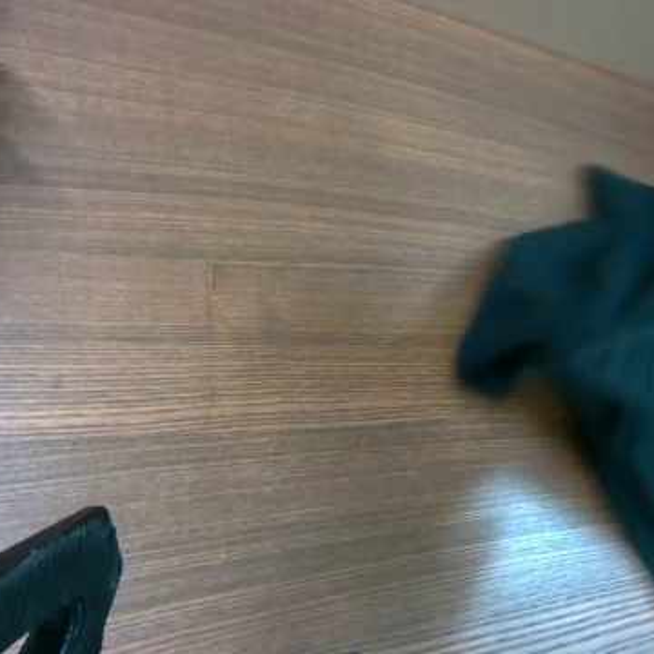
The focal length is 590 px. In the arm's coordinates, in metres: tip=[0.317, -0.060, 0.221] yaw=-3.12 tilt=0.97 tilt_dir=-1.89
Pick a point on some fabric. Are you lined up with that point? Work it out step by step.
Fabric: at (607, 278)
Where the gripper would land if it went straight down: (189, 576)
Gap right in the image ≈ 0.296 m
Gap up in the image ≈ 0.239 m
Image right, in the arm's axes = (cos(yaw), sin(yaw)) = (cos(-3.12), sin(-3.12)) = (-1.000, -0.022)
Image up, in the arm's axes = (-sin(yaw), cos(yaw)) = (0.022, -1.000)
Move = gap right × image right + gap up × image up = 0.296 × (-1.000, -0.022) + 0.239 × (0.022, -1.000) = (-0.291, -0.246) m
New position = tip + move = (0.317, -0.060) + (-0.291, -0.246) = (0.026, -0.306) m
Length of the move = √((-0.291)² + (-0.246)²) = 0.381 m
Lined up (within 0.02 m)? 0.381 ≥ 0.02, so no
